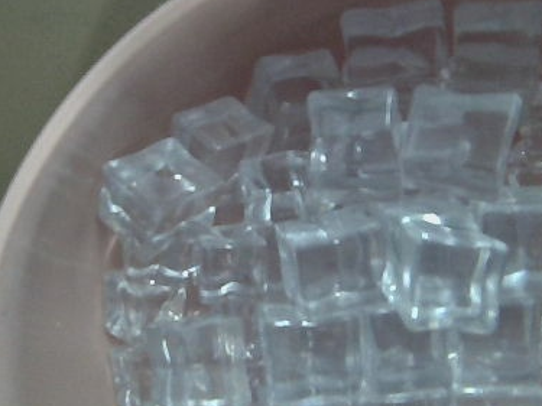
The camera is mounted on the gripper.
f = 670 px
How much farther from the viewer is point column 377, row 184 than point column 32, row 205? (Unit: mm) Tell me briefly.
37 mm farther.
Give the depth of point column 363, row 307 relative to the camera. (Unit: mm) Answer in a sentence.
The depth is 174 mm.
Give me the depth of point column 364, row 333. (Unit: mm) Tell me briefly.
Somewhere near 175 mm.
